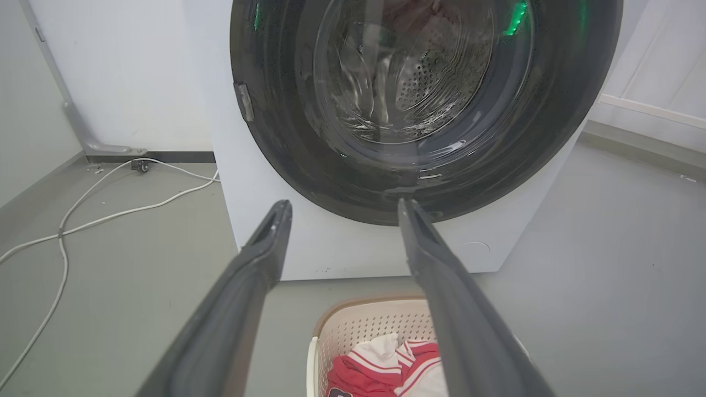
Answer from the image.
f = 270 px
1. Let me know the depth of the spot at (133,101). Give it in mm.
Roughly 970 millimeters.
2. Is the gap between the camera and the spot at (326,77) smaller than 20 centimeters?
No.
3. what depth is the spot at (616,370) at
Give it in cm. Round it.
Roughly 54 centimeters.
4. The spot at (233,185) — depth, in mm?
Roughly 474 millimeters.
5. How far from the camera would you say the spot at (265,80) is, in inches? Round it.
Roughly 14 inches.
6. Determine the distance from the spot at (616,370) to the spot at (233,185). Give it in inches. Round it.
Roughly 34 inches.
